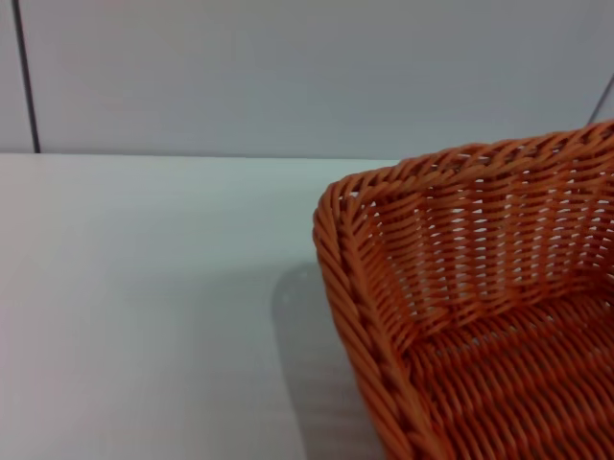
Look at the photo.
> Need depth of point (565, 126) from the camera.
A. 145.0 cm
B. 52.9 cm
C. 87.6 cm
B
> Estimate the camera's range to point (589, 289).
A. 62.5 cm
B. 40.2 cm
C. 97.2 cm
B
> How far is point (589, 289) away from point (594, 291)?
0.3 cm
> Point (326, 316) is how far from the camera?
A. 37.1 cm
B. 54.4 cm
A
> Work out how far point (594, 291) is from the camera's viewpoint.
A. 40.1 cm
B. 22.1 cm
A
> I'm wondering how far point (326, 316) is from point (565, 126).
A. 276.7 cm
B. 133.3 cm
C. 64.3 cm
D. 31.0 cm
D
